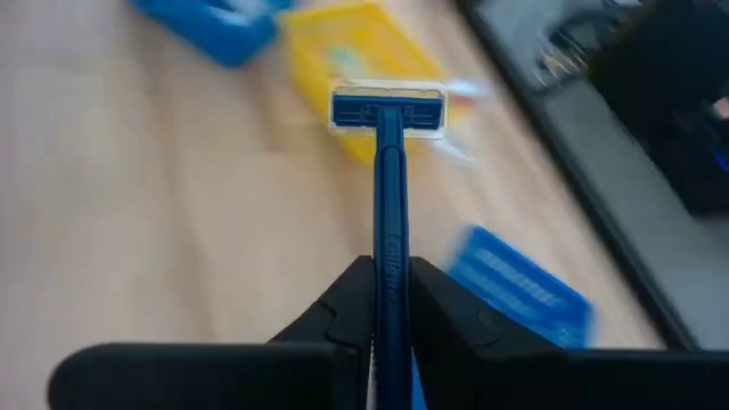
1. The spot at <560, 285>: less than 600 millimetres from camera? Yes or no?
Yes
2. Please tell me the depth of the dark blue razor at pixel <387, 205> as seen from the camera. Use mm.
109 millimetres
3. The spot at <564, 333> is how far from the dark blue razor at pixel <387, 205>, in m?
0.237 metres
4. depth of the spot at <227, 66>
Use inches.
13.3 inches
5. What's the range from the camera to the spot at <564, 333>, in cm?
27.3 centimetres
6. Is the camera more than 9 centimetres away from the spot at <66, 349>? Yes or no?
Yes
